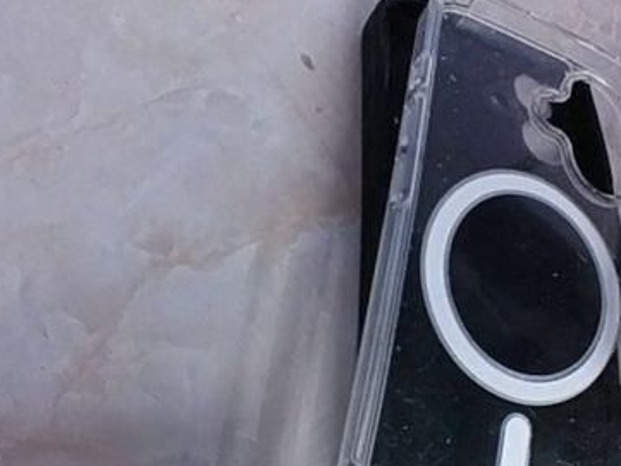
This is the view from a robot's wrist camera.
the point at (24, 171) compared to the point at (370, 205), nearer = The point at (24, 171)
distance from camera to the point at (43, 74) = 12.8 cm
camera-to-point at (186, 425) distance = 11.2 cm
the point at (336, 313) distance from lens = 13.1 cm
